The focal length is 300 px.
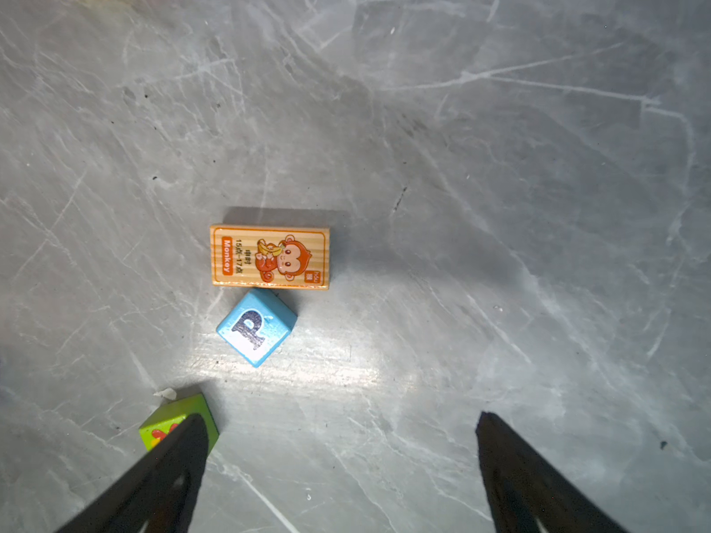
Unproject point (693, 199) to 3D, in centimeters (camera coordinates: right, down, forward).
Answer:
(17.5, -3.3, 16.3)

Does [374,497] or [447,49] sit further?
[374,497]

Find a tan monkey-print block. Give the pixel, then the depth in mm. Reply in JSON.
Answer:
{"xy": [270, 256], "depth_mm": 148}

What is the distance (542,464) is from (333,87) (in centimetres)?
15.9

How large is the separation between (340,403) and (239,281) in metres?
0.089

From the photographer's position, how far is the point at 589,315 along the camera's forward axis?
0.172m

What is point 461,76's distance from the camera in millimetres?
150

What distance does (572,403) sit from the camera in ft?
0.595

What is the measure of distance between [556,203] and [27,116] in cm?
28.1

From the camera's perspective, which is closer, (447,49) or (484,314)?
(447,49)

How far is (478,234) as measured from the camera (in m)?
0.163

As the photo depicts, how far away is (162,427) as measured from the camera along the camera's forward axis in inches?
6.20

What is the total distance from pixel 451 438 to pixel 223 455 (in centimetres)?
13.8

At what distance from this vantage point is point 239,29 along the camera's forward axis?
0.470ft

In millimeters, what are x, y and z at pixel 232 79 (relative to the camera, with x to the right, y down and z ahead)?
(-63, -89, 147)

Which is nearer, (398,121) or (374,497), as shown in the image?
(398,121)

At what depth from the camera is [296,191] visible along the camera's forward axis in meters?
0.157

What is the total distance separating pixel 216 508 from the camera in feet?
0.619

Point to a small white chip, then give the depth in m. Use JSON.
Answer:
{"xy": [165, 393], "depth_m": 0.175}
